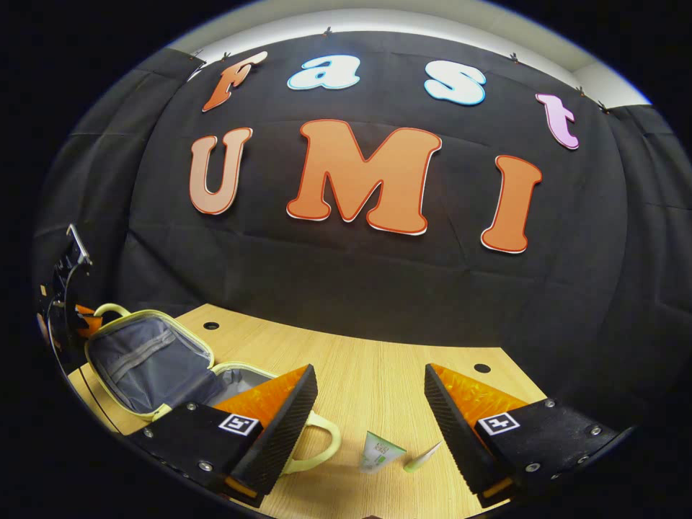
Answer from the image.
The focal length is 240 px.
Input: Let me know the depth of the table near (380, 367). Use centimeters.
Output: The table near (380, 367) sits about 52.5 cm away.
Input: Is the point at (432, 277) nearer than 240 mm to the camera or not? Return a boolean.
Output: False
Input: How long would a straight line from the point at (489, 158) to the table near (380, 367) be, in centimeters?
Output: Best guess: 68.0 cm.
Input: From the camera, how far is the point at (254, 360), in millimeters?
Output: 494 mm from the camera.
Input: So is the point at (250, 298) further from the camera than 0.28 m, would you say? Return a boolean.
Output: True
